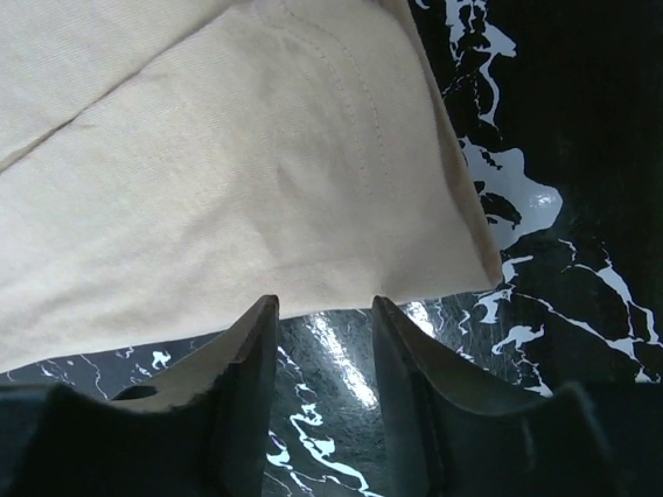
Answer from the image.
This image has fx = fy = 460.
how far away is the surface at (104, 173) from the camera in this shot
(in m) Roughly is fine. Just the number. 0.17
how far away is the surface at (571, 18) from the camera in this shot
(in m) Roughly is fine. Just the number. 0.10
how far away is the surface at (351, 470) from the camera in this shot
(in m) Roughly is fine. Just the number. 0.29
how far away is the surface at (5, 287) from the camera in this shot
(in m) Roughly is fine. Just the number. 0.25
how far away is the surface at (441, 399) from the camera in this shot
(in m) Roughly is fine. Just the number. 0.07
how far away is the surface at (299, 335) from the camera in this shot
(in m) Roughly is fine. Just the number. 0.21
